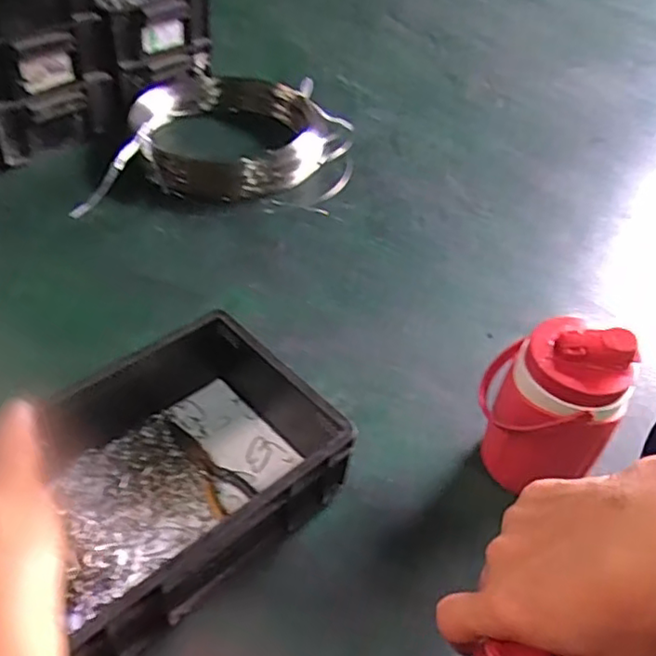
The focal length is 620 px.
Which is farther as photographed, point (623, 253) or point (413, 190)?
point (623, 253)

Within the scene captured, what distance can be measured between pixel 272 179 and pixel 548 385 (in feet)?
2.336

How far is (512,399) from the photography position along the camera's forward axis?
678 millimetres

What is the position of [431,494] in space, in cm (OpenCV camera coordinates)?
(12.3, 19.8, 73.7)

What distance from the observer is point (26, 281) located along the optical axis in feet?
3.094

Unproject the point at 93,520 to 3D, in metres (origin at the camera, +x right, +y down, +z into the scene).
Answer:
(-0.251, 0.207, 0.664)

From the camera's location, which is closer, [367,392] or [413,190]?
[367,392]

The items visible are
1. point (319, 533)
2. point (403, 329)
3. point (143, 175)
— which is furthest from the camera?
point (143, 175)

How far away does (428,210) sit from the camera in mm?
1164

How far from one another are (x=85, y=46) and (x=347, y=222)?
0.581 meters

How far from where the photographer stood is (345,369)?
0.856 metres

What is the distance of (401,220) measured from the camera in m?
1.135

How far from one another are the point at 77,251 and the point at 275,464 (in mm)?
534

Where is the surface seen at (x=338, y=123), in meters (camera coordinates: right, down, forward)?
(0.022, -0.425, 1.285)

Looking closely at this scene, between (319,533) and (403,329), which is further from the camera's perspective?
(403,329)

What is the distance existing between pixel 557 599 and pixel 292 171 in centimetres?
104.4

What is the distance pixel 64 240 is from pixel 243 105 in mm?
534

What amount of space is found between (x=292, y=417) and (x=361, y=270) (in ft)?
1.117

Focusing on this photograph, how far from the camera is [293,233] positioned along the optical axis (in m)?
1.092

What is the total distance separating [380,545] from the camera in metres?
0.696

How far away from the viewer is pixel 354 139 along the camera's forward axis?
1.271 m

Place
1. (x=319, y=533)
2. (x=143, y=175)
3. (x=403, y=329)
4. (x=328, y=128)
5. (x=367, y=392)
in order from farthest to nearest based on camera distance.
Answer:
(x=328, y=128)
(x=143, y=175)
(x=403, y=329)
(x=367, y=392)
(x=319, y=533)

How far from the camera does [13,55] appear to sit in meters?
1.058
